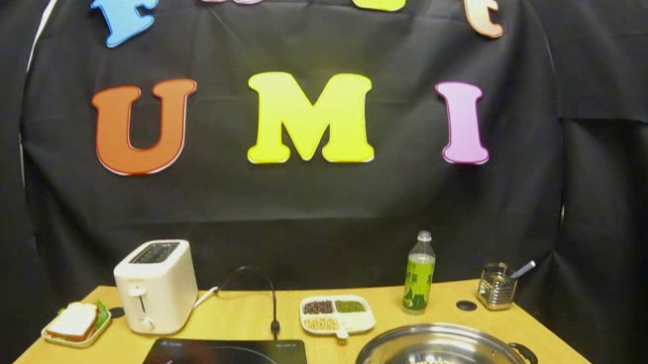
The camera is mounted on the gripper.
In this photo, does the spot at (299, 272) lie less than 200 centimetres from the point the shot was taken from? True or false? True.
If you stretched a string from the spot at (75, 117) straight to the sandwich at pixel (76, 323), how long would it be? Tell me briefly. Answer null if you can't see it. It comes to 64.3 centimetres.
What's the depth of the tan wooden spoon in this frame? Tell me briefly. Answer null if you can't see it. null
Give a pixel on the steel pot, and its distance along the optical axis in centimetres. Answer null if you can't see it. (454, 351), 41.2 centimetres
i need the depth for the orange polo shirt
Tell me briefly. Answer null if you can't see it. null
